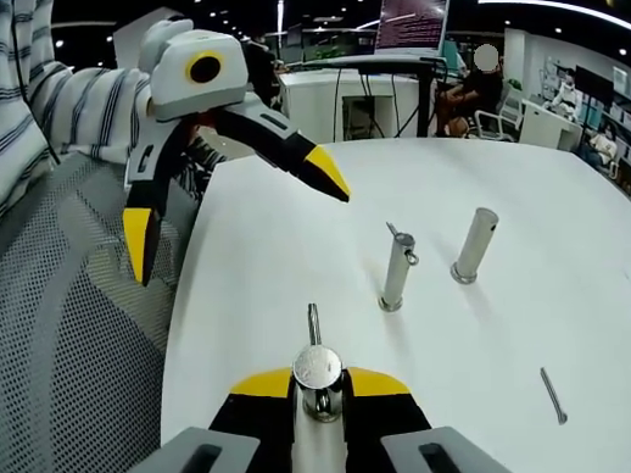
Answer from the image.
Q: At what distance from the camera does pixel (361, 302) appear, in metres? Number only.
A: 0.190
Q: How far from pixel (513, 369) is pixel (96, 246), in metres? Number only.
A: 0.366
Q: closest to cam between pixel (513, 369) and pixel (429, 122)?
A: pixel (513, 369)
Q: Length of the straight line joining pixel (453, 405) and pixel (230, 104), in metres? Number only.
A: 0.278
